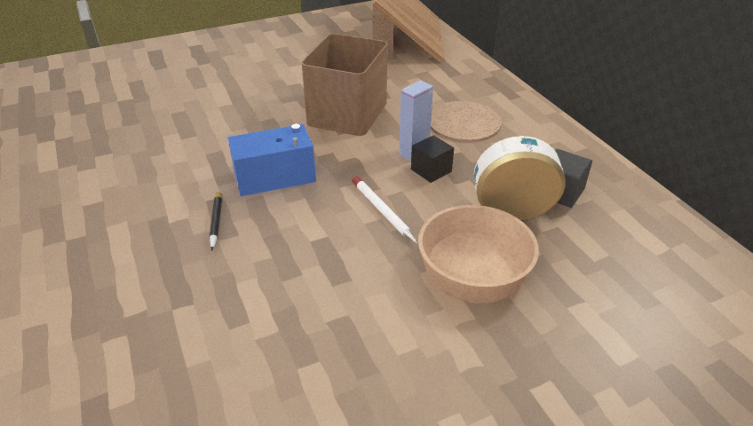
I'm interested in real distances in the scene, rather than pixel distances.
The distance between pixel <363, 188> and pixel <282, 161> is 4 inches.
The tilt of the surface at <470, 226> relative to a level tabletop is 74°.
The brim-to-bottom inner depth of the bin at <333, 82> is 3 inches.
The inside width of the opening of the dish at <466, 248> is 4 inches.
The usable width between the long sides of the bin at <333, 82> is 3 inches.
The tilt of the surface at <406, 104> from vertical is 0°.
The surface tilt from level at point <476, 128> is 0°.
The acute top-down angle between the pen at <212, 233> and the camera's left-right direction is 83°.
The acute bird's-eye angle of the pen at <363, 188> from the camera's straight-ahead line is 31°.
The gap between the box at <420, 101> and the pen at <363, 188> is 3 inches.
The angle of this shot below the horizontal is 40°.
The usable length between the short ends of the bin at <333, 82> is 4 inches.
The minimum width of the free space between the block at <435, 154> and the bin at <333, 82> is 4 inches.
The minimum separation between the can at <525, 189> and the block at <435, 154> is 2 inches.
